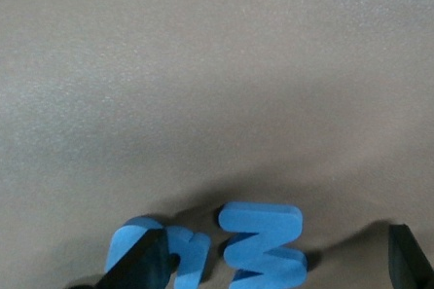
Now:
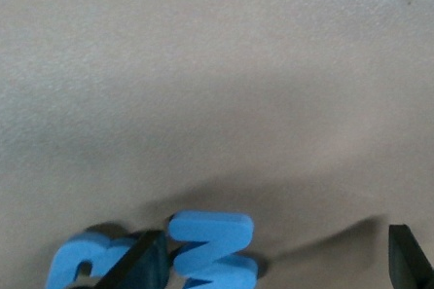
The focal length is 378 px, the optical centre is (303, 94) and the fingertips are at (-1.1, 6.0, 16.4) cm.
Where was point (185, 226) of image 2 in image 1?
[235, 216]
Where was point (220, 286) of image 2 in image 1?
[270, 278]
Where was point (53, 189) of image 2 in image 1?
[106, 179]
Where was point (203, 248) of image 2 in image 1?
[253, 239]
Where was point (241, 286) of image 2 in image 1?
[291, 279]
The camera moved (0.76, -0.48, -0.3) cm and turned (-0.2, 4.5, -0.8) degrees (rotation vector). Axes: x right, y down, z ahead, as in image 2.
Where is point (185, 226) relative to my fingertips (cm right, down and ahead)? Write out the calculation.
In image 1: (235, 216)
Lens distortion: small
Without the rotation = (235, 216) rotated by (0.2, -4.5, 0.8) degrees = (202, 215)
Disparity in x = 202 - 185 = 17 px
Pixels from centre = 202 - 303 = -101 px
Depth = (focal length · move right - pixels from centre · move ahead) / disparity = (378 · 0.76 - (-101) · (-0.3)) / 17 = (287.28 - 30.3) / 17 = 256.98 / 17 = 15.1 cm
Right of the camera = (x - centre x) · depth / focal length = (185 - 303) · 15.1 / 378 = -4.7 cm
Down from the camera = (y - centre y) · depth / focal length = (226 - 94) · 15.1 / 378 = 5.3 cm
Offset = (right, down, depth) - fingertips = (-4.7, 5.3, 15.1) - (-1.1, 6.0, 16.4) = (-3.6, -0.7, -1.3) cm
Would closing now pinch that exact spot? maybe
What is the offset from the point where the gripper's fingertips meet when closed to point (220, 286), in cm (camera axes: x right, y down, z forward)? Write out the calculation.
In image 1: (270, 278)
Lens distortion: small
Without the rotation = (270, 278) rotated by (0.2, -4.5, 0.8) degrees = (237, 278)
Disparity in x = 237 - 220 = 17 px
Pixels from centre = 237 - 303 = -66 px
Depth = (focal length · move right - pixels from centre · move ahead) / disparity = (378 · 0.76 - (-66) · (-0.3)) / 17 = (287.28 - 19.8) / 17 = 267.48 / 17 = 15.7 cm
Right of the camera = (x - centre x) · depth / focal length = (220 - 303) · 15.7 / 378 = -3.4 cm
Down from the camera = (y - centre y) · depth / focal length = (286 - 94) · 15.7 / 378 = 8.0 cm
Offset = (right, down, depth) - fingertips = (-3.4, 8.0, 15.7) - (-1.1, 6.0, 16.4) = (-2.3, 2.0, -0.7) cm
Would closing now pinch that exact spot? no
